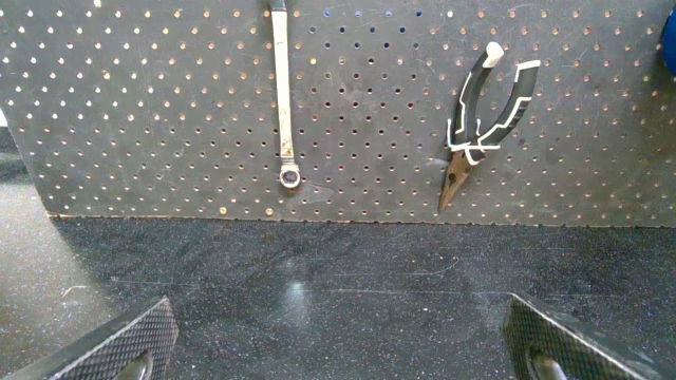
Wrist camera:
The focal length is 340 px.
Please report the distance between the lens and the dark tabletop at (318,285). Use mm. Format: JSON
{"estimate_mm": 305}
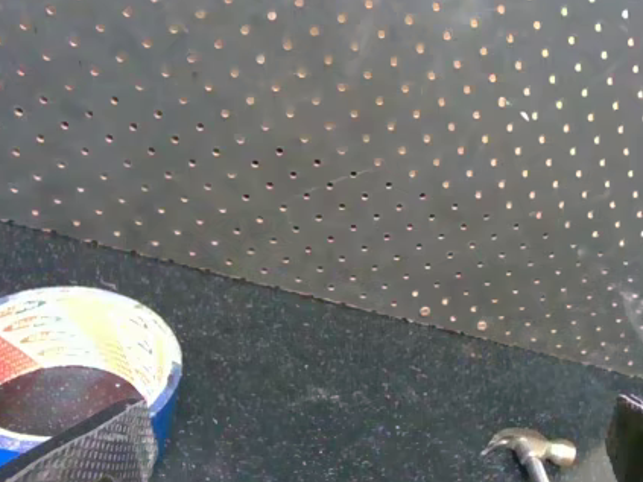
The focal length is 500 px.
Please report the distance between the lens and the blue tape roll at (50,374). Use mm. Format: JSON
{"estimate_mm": 265}
